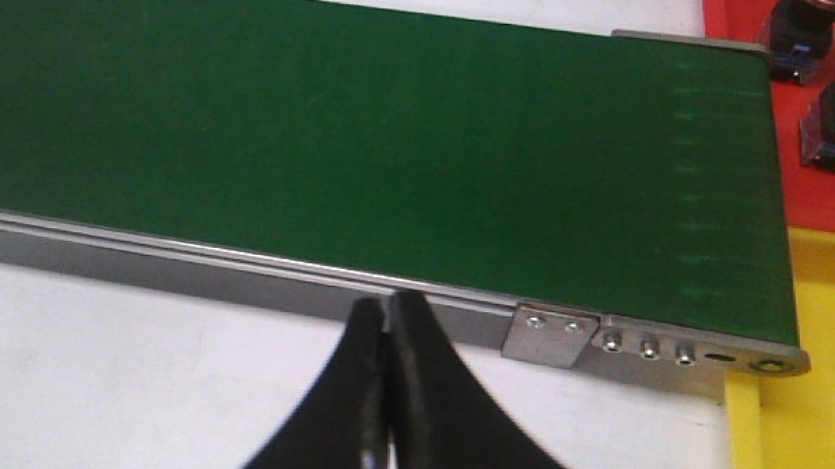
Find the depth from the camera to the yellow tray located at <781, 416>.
31.8 centimeters.

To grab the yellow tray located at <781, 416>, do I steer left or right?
Right.

